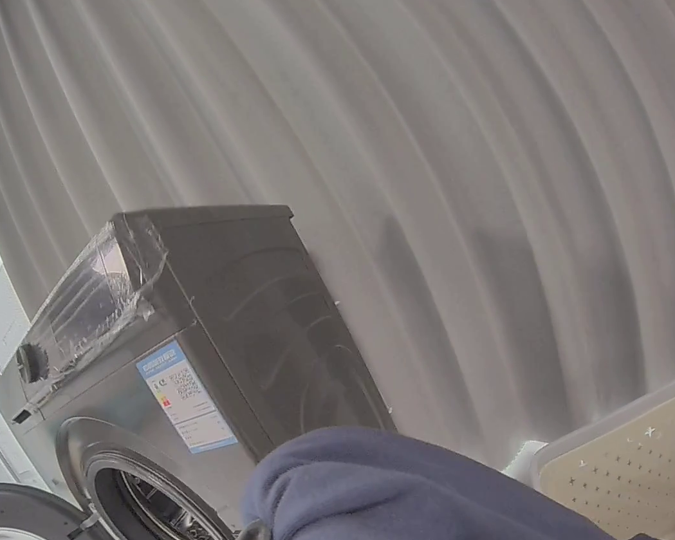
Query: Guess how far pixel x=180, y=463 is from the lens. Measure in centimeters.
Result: 29.0
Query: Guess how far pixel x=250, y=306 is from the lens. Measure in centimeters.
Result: 36.8
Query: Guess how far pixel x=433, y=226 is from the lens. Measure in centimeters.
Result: 74.7
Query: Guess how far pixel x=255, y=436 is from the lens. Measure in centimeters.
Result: 27.3
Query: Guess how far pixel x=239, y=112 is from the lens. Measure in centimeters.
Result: 76.1
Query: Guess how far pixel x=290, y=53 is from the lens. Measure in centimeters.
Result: 70.6
